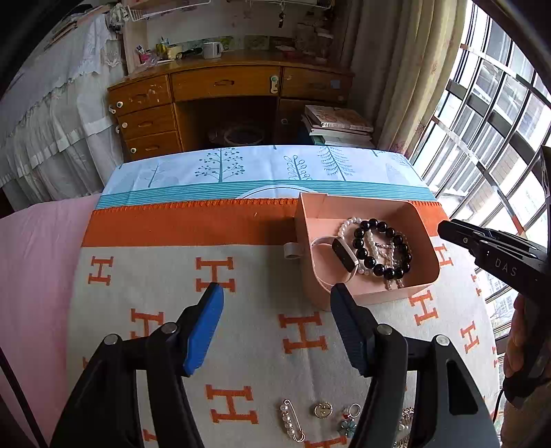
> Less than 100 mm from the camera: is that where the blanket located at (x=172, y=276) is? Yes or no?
No
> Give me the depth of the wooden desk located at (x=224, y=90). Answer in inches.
About 30 in
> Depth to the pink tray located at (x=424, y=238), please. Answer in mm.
About 241 mm
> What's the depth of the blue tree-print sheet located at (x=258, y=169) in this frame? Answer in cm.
About 35 cm
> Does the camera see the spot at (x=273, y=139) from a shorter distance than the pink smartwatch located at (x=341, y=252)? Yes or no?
No
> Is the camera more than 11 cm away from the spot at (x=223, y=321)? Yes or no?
Yes
